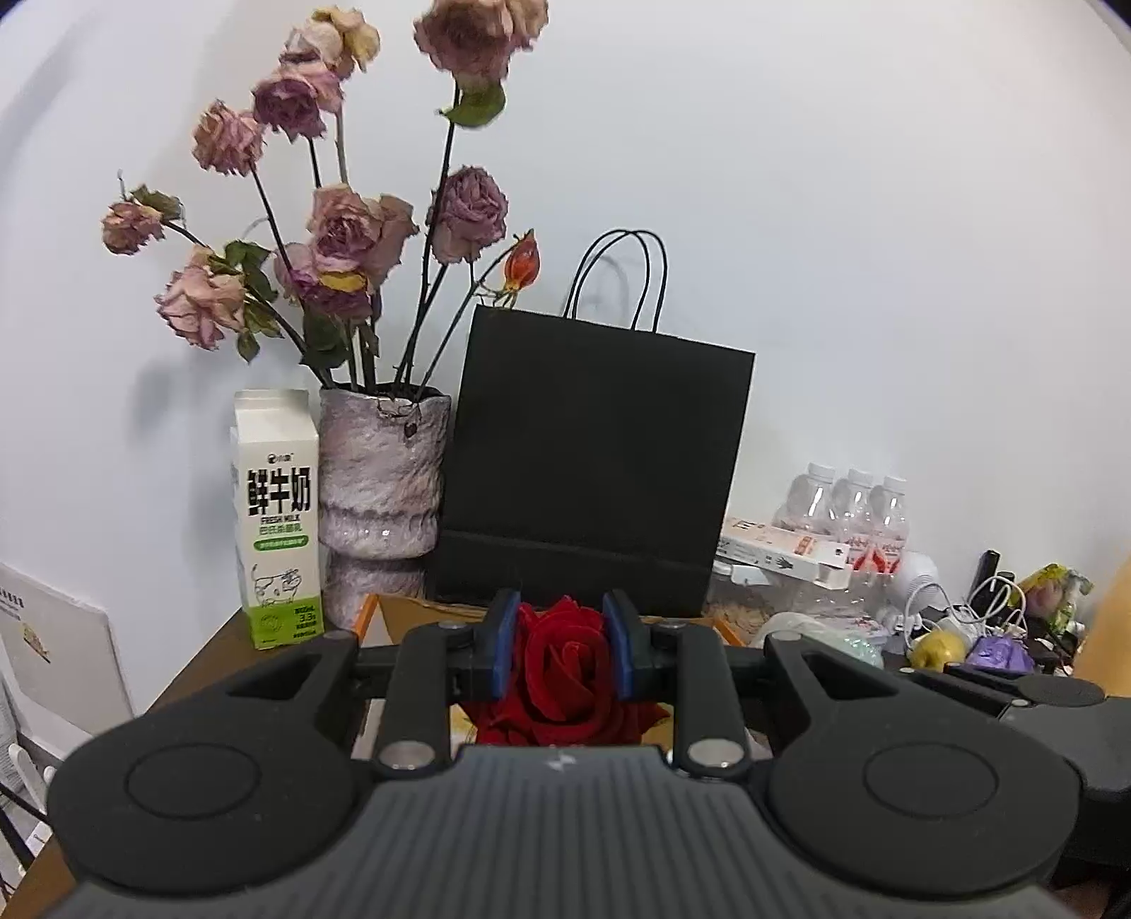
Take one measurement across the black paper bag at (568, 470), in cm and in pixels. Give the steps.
Physical span ≈ 25.1 cm
Edges: (448, 449), (727, 498)
Span in the image = √((727 − 448)² + (498 − 449)²) = 283 px
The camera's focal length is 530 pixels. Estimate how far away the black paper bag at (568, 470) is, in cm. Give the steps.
Depth = focal length × physical span / span in the image = 530 × 25.1 / 283 = 47.0 cm
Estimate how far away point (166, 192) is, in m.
0.46
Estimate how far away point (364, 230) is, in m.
0.30
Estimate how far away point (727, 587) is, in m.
0.51
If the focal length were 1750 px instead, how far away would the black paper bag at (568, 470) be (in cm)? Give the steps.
Depth = focal length × physical span / span in the image = 1750 × 25.1 / 283 = 155.2 cm
